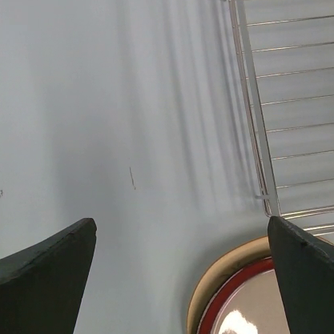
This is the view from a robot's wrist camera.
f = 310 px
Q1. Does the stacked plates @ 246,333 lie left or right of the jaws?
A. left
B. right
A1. B

